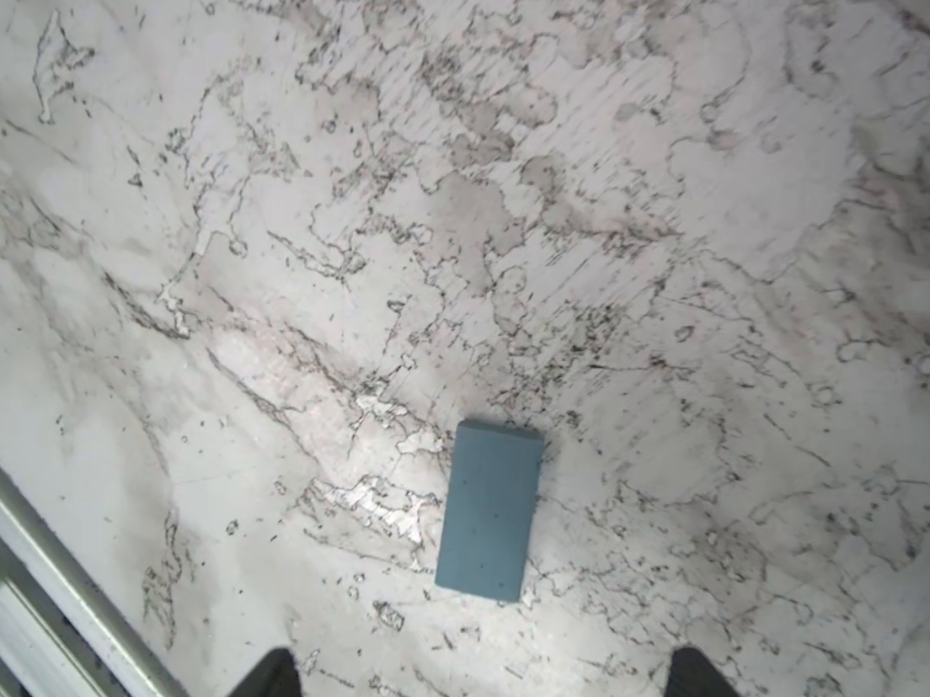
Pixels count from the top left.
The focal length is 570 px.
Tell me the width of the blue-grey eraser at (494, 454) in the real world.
1.0 inches

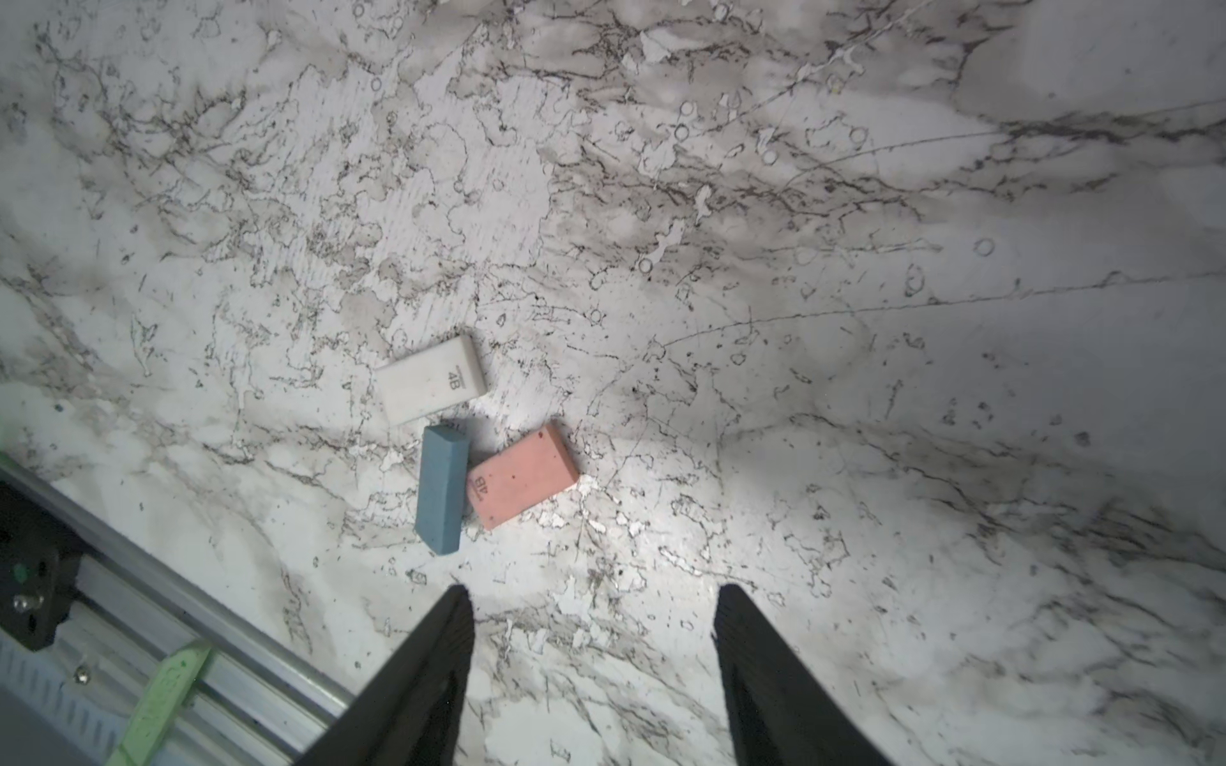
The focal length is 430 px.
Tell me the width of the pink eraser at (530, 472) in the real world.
0.9 inches

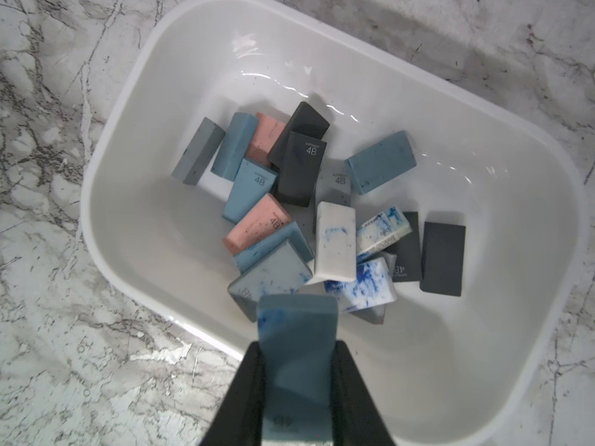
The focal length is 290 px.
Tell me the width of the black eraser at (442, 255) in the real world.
1.1 inches

